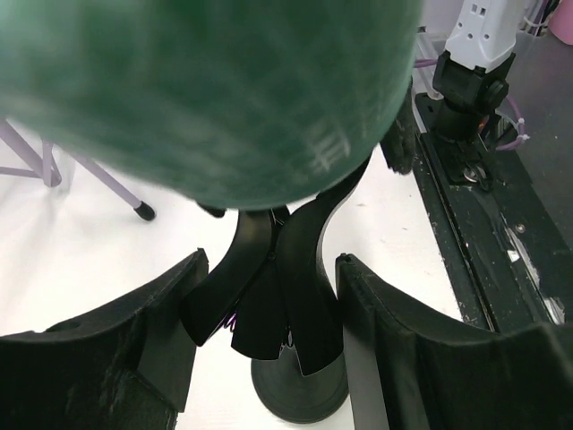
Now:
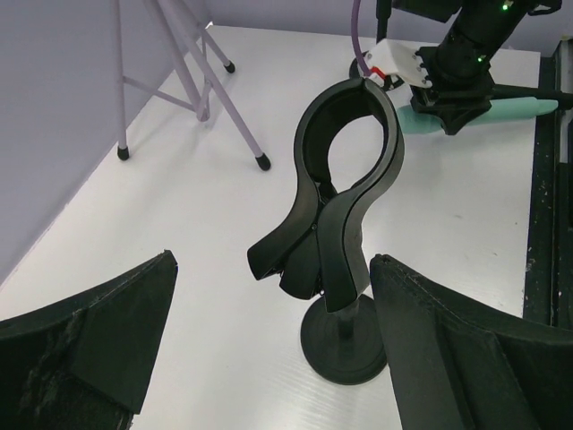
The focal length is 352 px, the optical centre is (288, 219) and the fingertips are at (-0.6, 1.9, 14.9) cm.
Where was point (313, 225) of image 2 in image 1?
[270, 254]
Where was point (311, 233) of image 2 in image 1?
[268, 264]
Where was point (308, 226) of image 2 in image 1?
[263, 256]
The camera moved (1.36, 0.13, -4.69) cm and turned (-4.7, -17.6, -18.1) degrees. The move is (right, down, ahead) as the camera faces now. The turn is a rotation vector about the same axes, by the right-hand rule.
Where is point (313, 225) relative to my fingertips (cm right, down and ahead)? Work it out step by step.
Same point in image 1: (270, 254)
Lens distortion: small
With the camera's turn undone = (270, 254) rotated by (4.7, 17.6, 18.1) degrees = (372, 236)
Disparity in x = 372 - 313 = 59 px
Pixels from centre = 372 - 288 = 84 px
Depth = (focal length * move right - pixels from centre * move ahead) / disparity = (352 * 1.36 - 84 * (-4.69)) / 59 = (478.72 - (-393.96)) / 59 = 872.68 / 59 = 14.8 cm
Right of the camera = (x - centre x) * depth / focal length = (313 - 288) * 14.8 / 352 = 1.1 cm
Down from the camera = (y - centre y) * depth / focal length = (225 - 219) * 14.8 / 352 = 0.3 cm
From the fingertips = (right, down, depth) - fingertips = (1.1, 0.3, 14.8) - (-0.6, 1.9, 14.9) = (1.7, -1.6, -0.1) cm
If I closed now, would that point be between the fingertips? maybe
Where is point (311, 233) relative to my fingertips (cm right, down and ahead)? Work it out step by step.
Same point in image 1: (268, 264)
Lens distortion: small
With the camera's turn undone = (268, 264) rotated by (4.7, 17.6, 18.1) degrees = (367, 245)
Disparity in x = 367 - 311 = 56 px
Pixels from centre = 367 - 288 = 79 px
Depth = (focal length * move right - pixels from centre * move ahead) / disparity = (352 * 1.36 - 79 * (-4.69)) / 56 = (478.72 - (-370.51)) / 56 = 849.23 / 56 = 15.2 cm
Right of the camera = (x - centre x) * depth / focal length = (311 - 288) * 15.2 / 352 = 1.0 cm
Down from the camera = (y - centre y) * depth / focal length = (233 - 219) * 15.2 / 352 = 0.6 cm
From the fingertips = (right, down, depth) - fingertips = (1.0, 0.6, 15.2) - (-0.6, 1.9, 14.9) = (1.6, -1.3, 0.3) cm
If I closed now, would that point be between the fingertips? maybe
